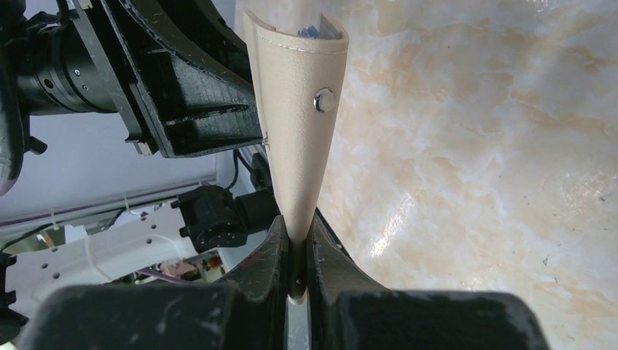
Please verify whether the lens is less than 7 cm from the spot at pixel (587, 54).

No

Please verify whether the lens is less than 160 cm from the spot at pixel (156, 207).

Yes

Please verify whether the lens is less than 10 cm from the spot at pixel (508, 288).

No

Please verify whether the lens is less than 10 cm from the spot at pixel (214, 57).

No

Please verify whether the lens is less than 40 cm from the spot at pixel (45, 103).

Yes

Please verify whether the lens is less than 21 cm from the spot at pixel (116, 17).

Yes

